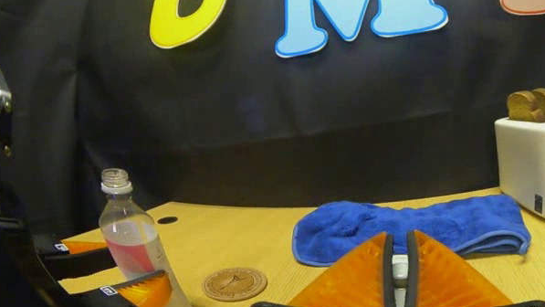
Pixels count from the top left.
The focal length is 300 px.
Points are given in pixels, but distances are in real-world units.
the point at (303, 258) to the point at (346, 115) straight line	0.33m
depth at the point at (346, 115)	0.56m
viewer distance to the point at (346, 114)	0.56m
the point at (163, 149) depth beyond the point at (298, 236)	0.35m
